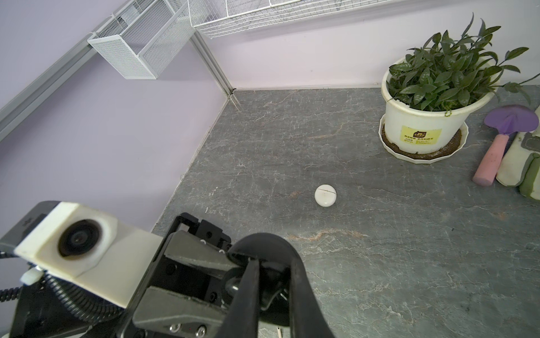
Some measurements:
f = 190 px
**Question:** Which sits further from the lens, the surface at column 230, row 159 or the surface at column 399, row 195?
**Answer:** surface at column 230, row 159

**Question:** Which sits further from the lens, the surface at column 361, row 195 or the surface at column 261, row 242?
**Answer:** surface at column 361, row 195

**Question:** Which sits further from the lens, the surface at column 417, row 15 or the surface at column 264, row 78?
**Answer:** surface at column 264, row 78

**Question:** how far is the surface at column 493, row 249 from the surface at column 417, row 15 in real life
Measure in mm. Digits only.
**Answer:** 466

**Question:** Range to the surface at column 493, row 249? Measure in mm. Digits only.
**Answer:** 317

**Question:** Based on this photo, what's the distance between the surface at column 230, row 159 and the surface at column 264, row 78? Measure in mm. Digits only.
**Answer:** 338

